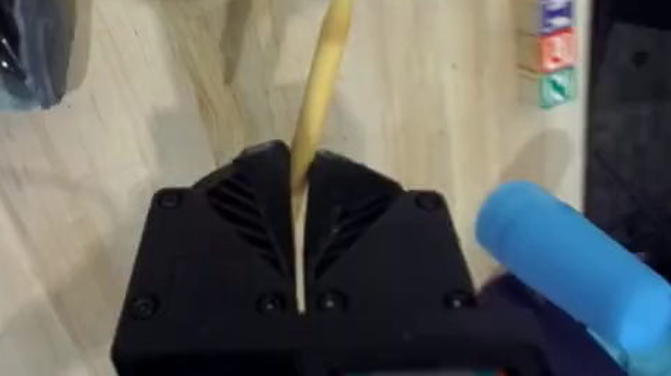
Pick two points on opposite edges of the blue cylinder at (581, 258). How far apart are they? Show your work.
Real size ≈ 6.5 cm
Edge pixels: (550, 300), (603, 231)
Size in the image = √((603 - 550)² + (300 - 231)²) = 87 px
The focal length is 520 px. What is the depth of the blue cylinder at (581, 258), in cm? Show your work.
Depth = focal length · real size / size in the image = 520 · 6.5 / 87 = 38.9 cm
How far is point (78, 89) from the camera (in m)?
0.319
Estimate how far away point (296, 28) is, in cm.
34.5
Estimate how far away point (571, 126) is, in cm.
44.8
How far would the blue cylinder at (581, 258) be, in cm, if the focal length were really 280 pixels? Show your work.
Depth = focal length · real size / size in the image = 280 · 6.5 / 87 = 20.9 cm
